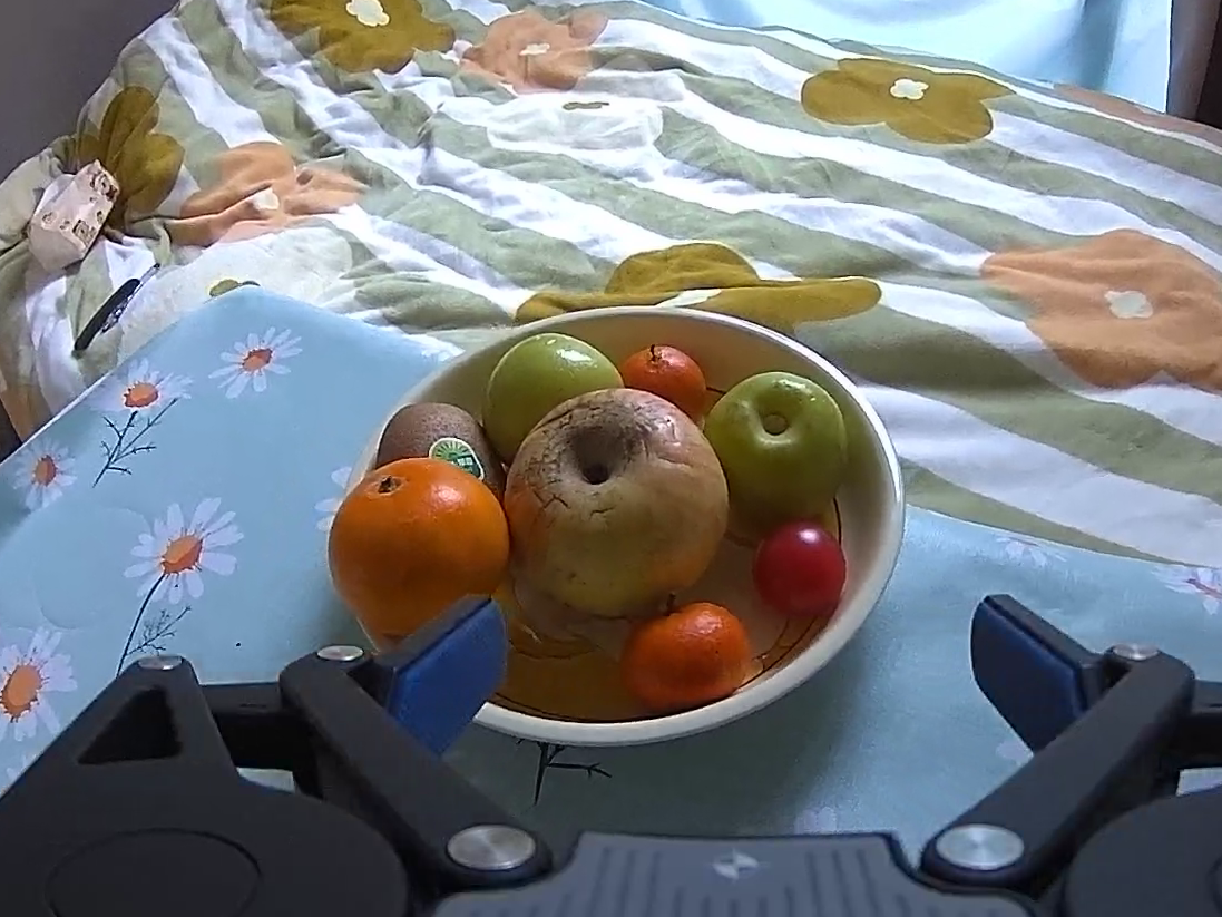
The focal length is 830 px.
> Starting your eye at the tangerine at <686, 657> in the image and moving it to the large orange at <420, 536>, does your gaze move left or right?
Left
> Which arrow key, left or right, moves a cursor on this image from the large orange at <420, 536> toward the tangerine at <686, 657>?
Right
